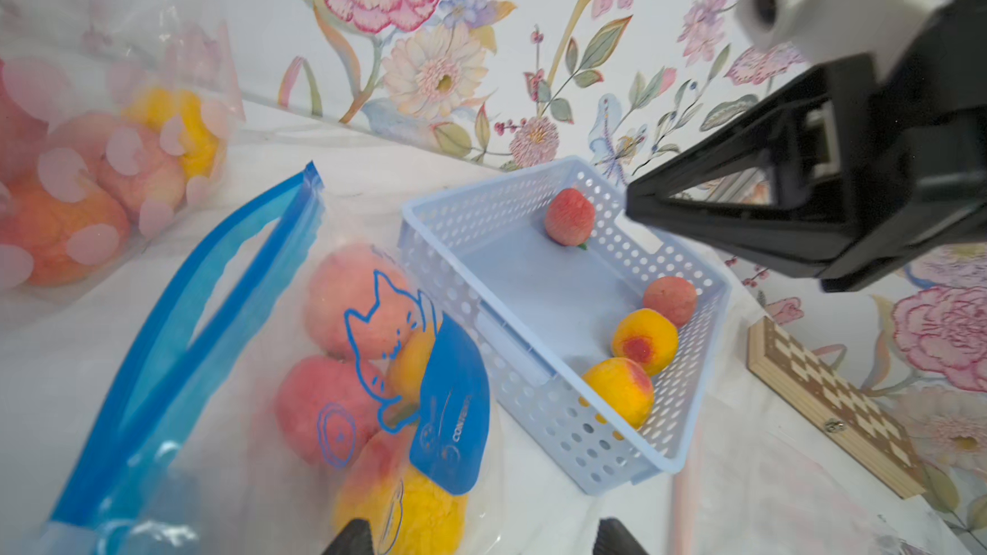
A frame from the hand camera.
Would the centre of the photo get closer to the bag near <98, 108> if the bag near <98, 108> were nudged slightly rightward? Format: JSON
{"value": "yes"}
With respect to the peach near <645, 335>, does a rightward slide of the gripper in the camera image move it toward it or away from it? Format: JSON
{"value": "toward it"}
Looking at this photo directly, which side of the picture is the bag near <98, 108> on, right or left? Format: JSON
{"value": "left"}
